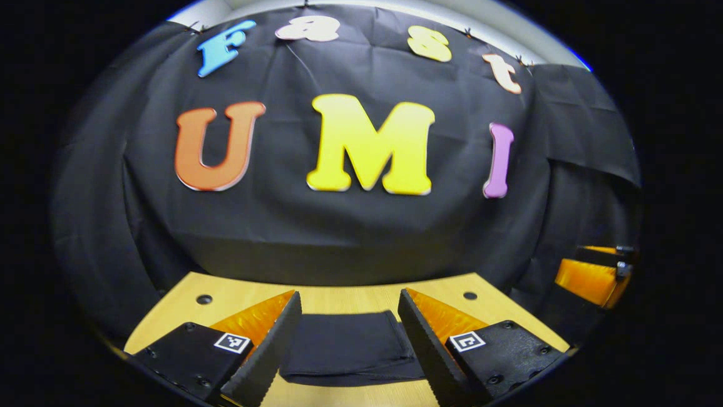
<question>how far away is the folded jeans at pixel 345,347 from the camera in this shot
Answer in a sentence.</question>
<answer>The folded jeans at pixel 345,347 sit about 0.327 metres away.</answer>
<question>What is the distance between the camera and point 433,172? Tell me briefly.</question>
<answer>Maybe 0.507 metres.</answer>
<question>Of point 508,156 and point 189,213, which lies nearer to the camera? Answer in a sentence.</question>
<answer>It's point 189,213.</answer>
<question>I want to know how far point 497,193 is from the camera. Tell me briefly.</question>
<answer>0.550 metres.</answer>
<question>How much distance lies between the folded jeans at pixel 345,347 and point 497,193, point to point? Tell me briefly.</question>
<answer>About 0.659 metres.</answer>
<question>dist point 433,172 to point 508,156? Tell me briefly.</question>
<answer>roughly 0.314 metres</answer>
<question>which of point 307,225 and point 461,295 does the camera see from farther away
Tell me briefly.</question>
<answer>Point 461,295, by depth.</answer>
